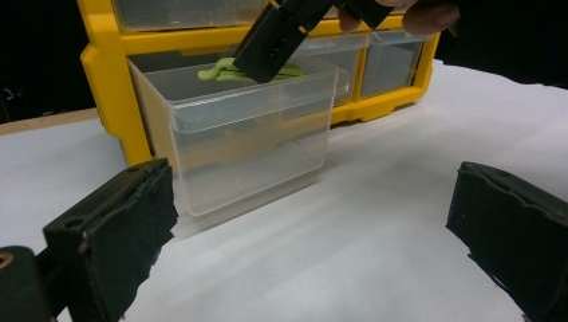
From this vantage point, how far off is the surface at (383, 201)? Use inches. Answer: 9.5 inches
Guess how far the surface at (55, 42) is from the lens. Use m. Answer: 1.248 meters
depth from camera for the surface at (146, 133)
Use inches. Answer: 8.9 inches
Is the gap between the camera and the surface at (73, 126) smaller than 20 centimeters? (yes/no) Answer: No
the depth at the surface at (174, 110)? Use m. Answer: 0.141 meters
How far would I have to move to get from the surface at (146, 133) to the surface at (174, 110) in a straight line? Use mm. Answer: 101 millimeters
